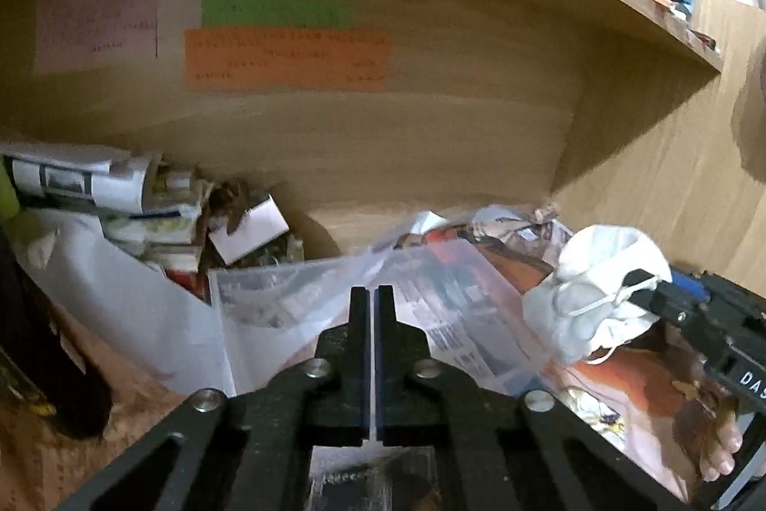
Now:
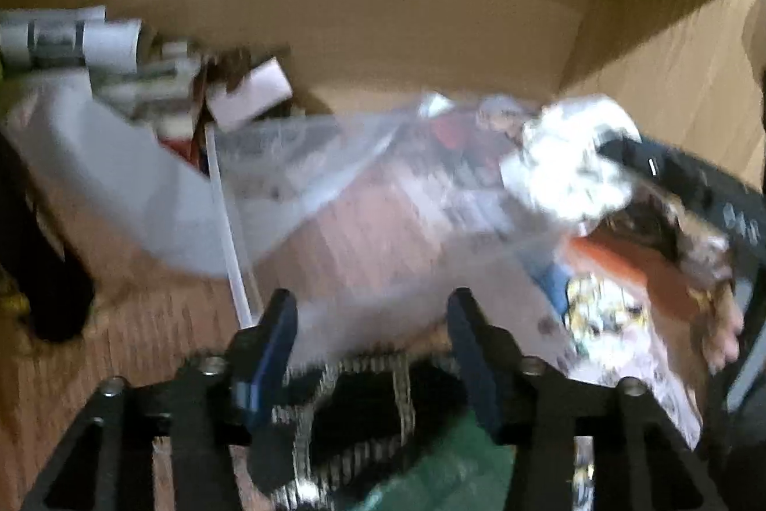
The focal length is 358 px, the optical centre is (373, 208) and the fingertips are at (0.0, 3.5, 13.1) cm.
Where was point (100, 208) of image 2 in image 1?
[117, 338]
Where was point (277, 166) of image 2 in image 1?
[276, 297]
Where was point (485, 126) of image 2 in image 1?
[477, 236]
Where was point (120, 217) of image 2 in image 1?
[135, 345]
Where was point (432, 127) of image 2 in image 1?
[423, 249]
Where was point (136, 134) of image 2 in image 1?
[146, 270]
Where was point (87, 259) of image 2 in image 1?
[106, 375]
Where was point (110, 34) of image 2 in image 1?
[116, 183]
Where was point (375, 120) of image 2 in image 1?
[367, 250]
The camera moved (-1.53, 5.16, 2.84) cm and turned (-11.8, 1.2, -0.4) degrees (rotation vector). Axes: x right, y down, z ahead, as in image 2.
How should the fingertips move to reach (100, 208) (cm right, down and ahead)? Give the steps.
Match in image 1: (117, 338)
Lens distortion: too large to triangulate
Depth by eye ≈ 19.1 cm
Right of the camera ≈ -18.5 cm
Down from the camera ≈ 0.1 cm
Offset = (right, down, depth) - fingertips = (-18.5, 0.1, 19.1) - (0.0, 3.5, 13.1) = (-18.5, -3.4, 6.0) cm
Would closing now pinch that exact spot? no
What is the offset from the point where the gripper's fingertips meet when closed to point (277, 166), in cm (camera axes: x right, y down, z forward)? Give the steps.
Match in image 1: (276, 297)
Lens distortion: too large to triangulate
Depth by eye ≈ 30.7 cm
Right of the camera ≈ -8.5 cm
Down from the camera ≈ -3.7 cm
Offset = (right, down, depth) - fingertips = (-8.5, -3.7, 30.7) - (0.0, 3.5, 13.1) = (-8.5, -7.2, 17.6) cm
Would closing now pinch that exact spot? no
